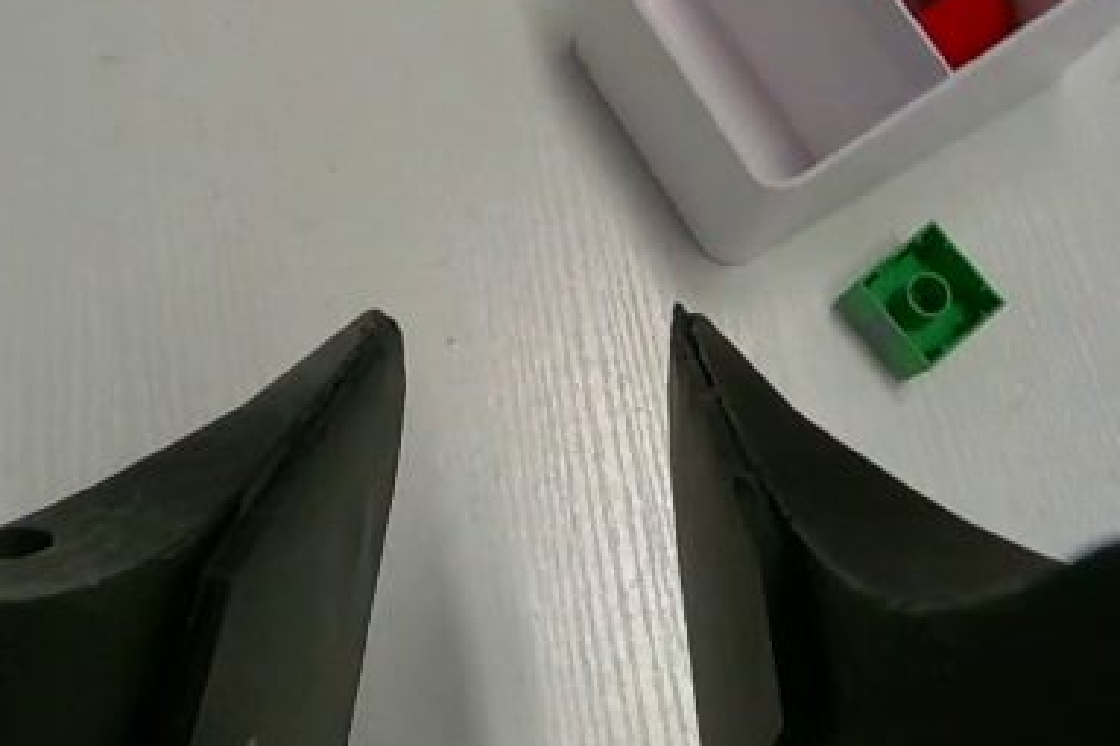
The small green brick seen at (922, 299) has a depth from the camera of thirty-four centimetres.
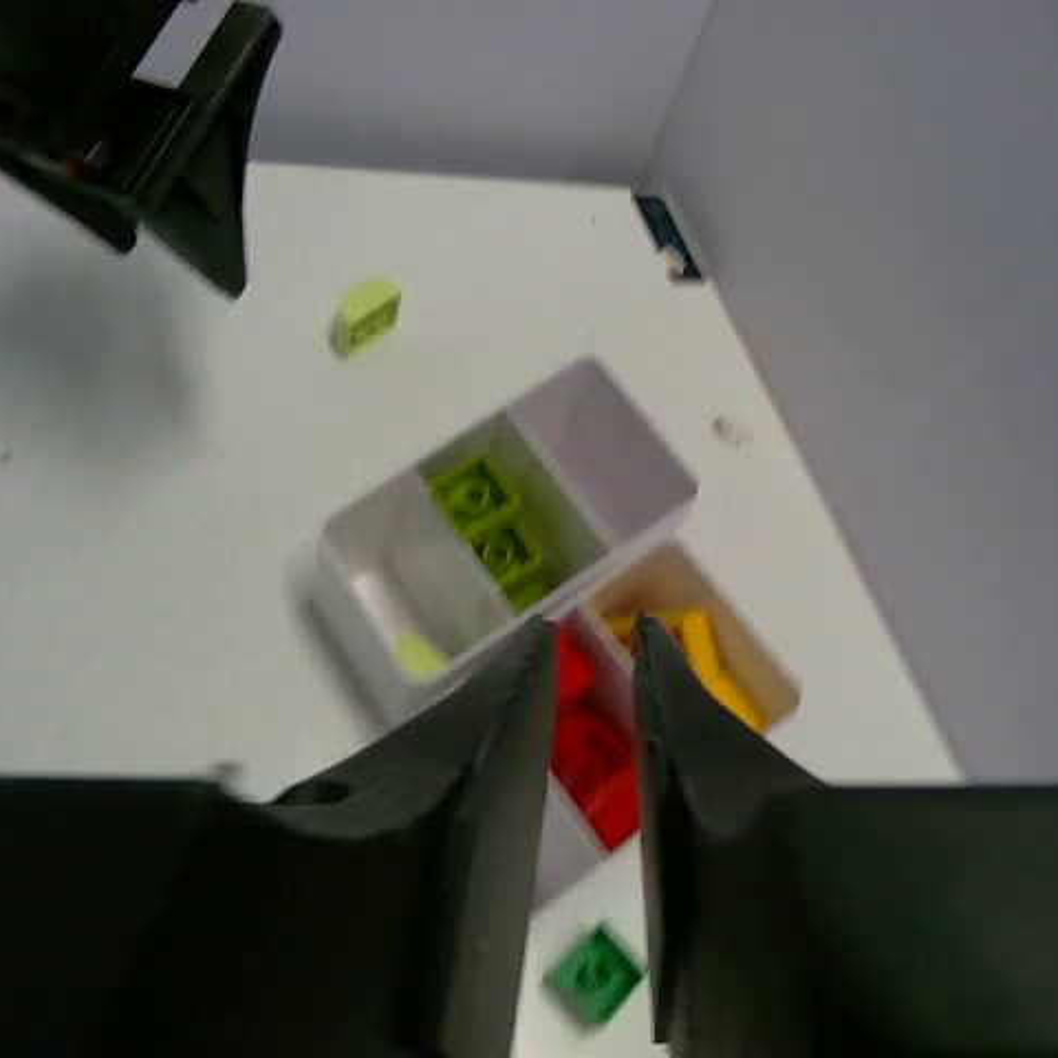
The dark green lego seen at (598, 975) has a depth from the camera of thirty-nine centimetres.
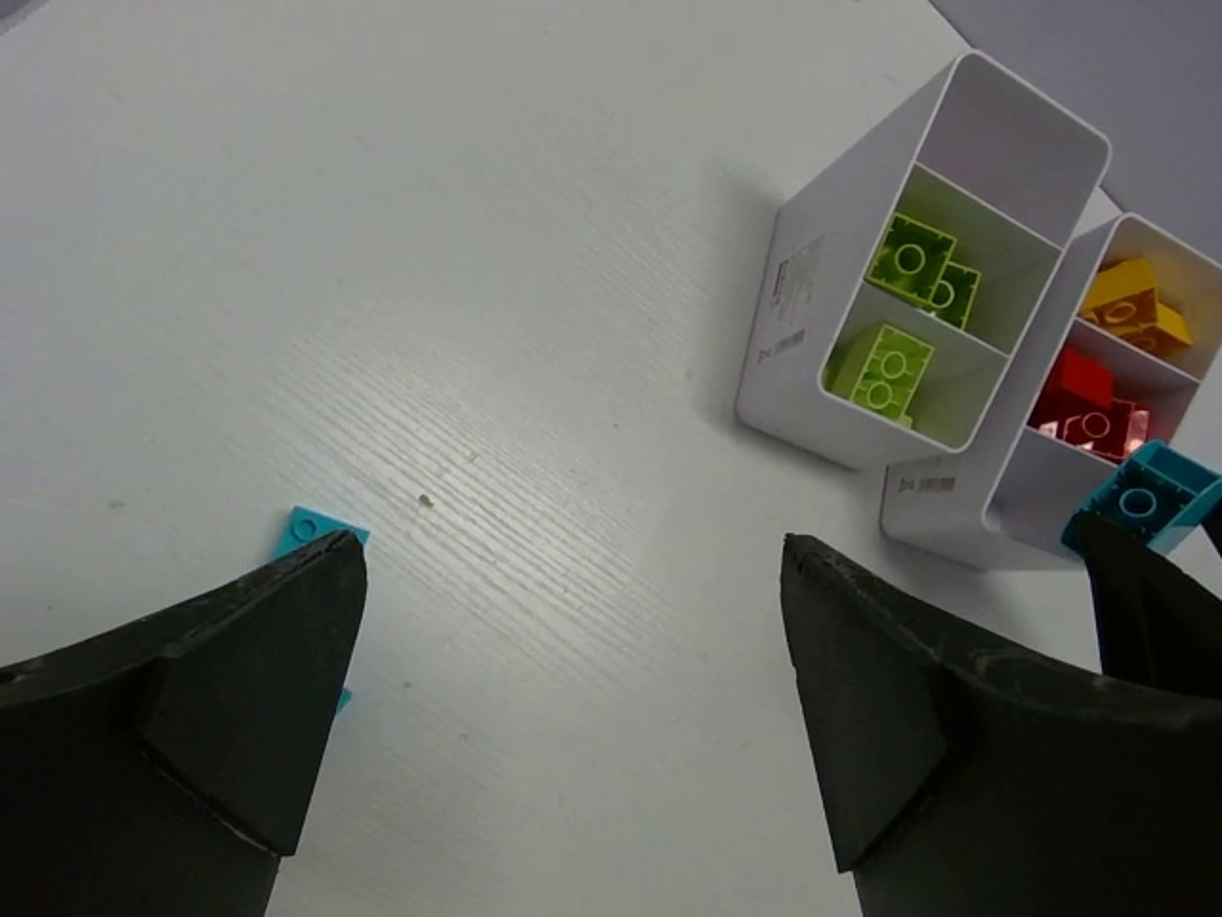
The white container seen at (978, 157) has a depth from the camera of thirty-seven centimetres.
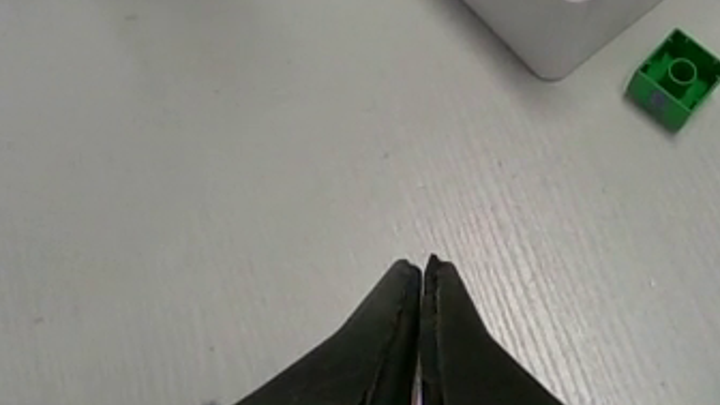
The dark green lego seen at (680, 73) has a depth from the camera of thirty-nine centimetres.
